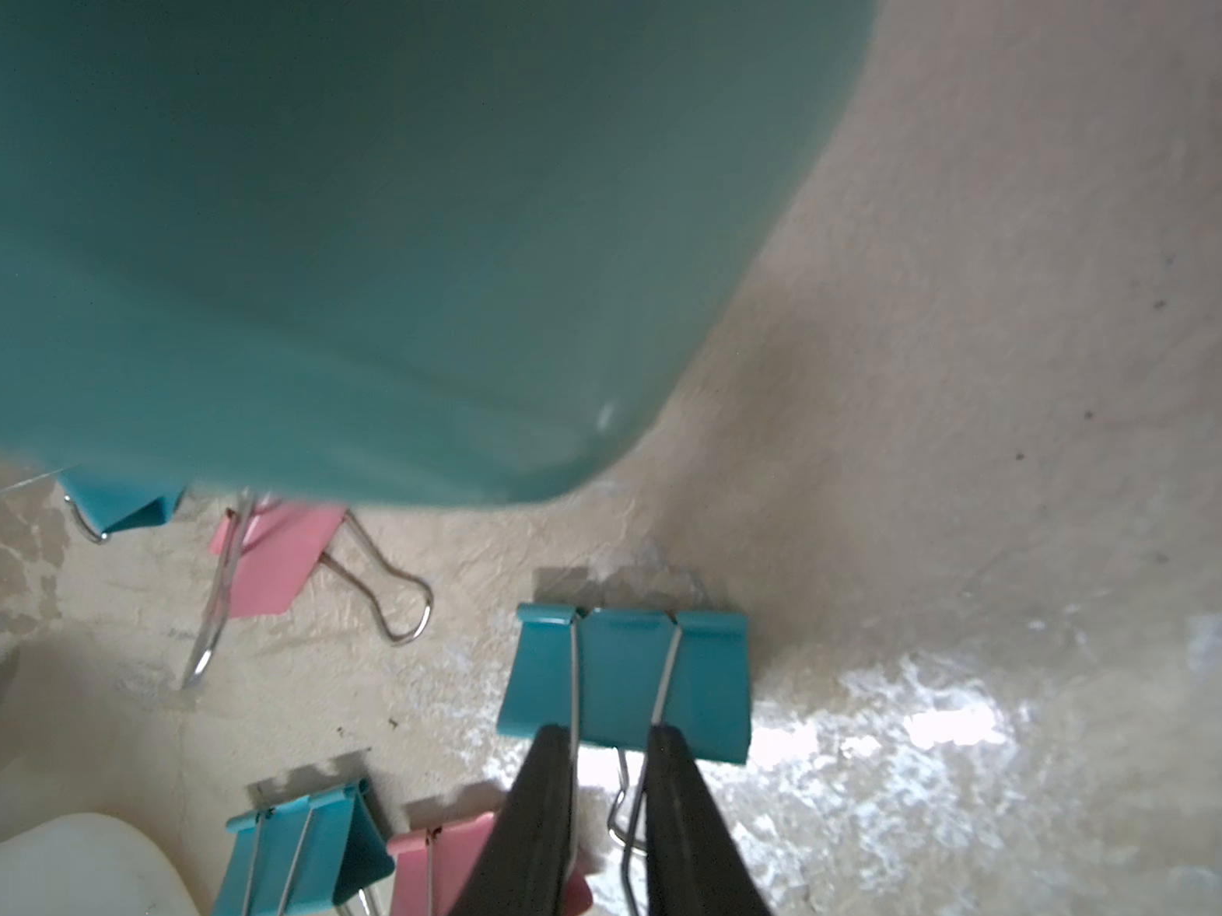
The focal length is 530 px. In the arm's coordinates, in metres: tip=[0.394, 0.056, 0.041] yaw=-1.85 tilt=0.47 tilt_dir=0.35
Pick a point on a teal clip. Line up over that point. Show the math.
Teal clip: at (628, 679)
Where the gripper would land: (621, 737)
Gap right in the picture ≈ 0.000 m
Gap up in the picture ≈ 0.007 m
Picture right, in the arm's axes = (cos(yaw), sin(yaw)) = (cos(-1.85), sin(-1.85)) = (-0.276, -0.961)
Picture up, in the arm's axes = (-sin(yaw), cos(yaw)) = (0.961, -0.276)
Move = gap right × picture right + gap up × picture up = 0.000 × (-0.276, -0.961) + 0.007 × (0.961, -0.276) = (0.007, -0.002) m
Goal = tip + move = (0.394, 0.056) + (0.007, -0.002) = (0.401, 0.054) m
Length of the move = √(0.007² + (-0.002)²) = 0.007 m
Already lined up (within 0.02 m)? 0.007 < 0.02, so yes
